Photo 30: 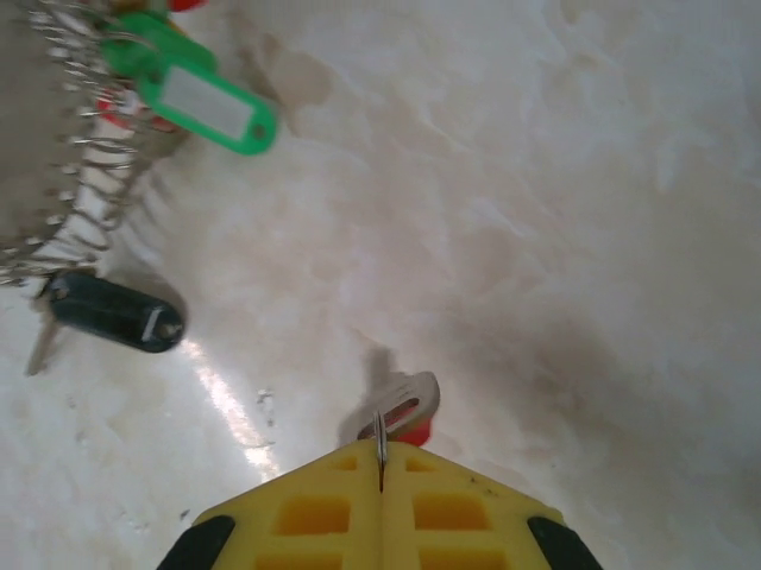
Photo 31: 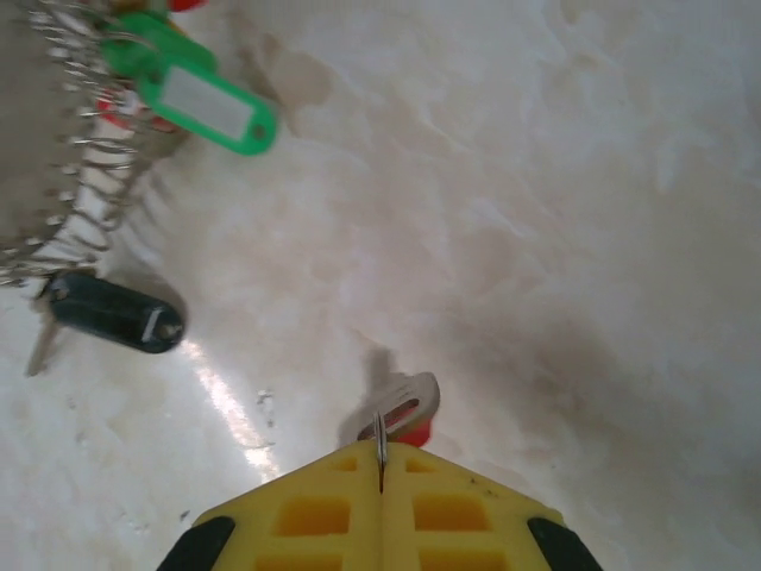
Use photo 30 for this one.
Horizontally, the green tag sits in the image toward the left.
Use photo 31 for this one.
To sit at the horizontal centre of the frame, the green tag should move right.
